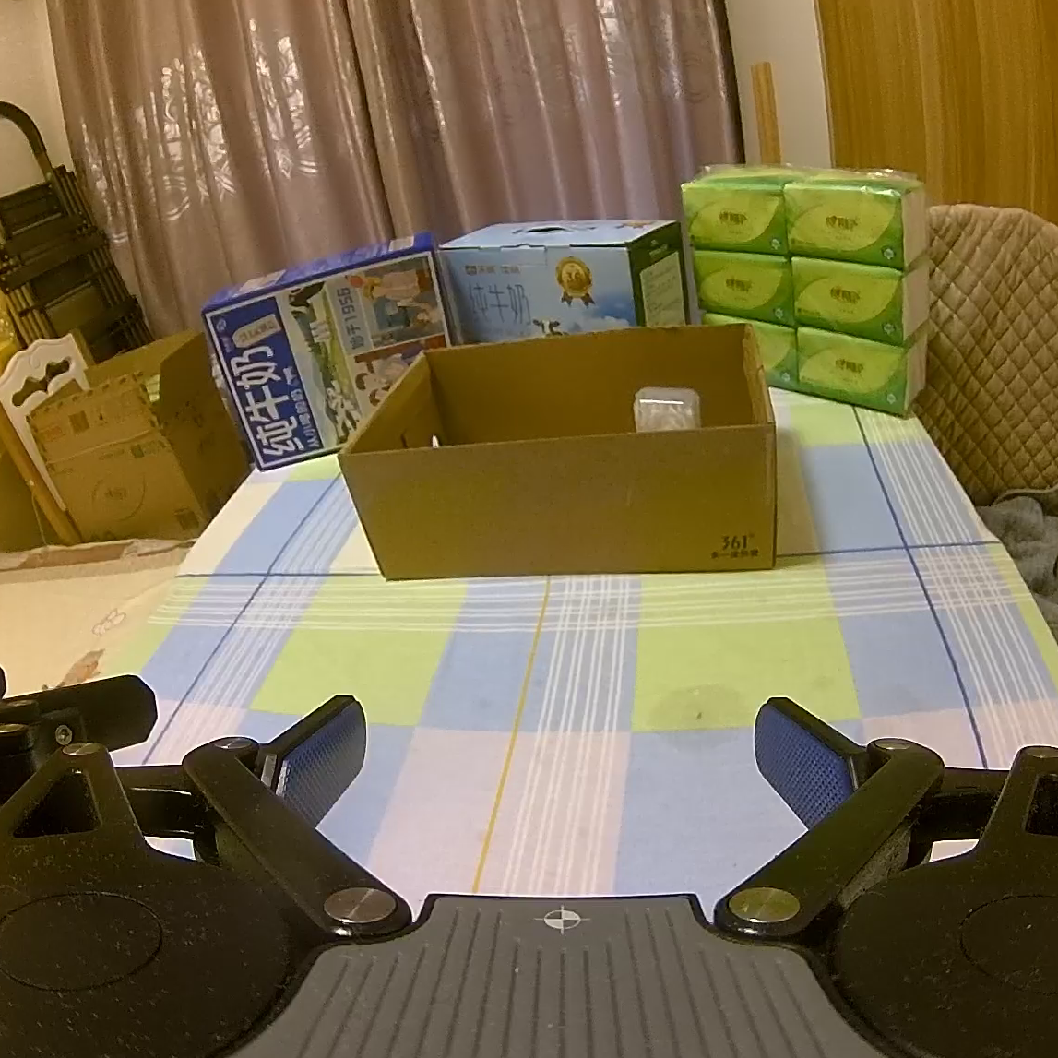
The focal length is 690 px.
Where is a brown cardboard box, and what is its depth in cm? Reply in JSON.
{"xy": [540, 475], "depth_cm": 50.0}
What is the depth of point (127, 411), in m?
1.18
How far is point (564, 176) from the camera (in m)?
1.48
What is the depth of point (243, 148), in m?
1.48
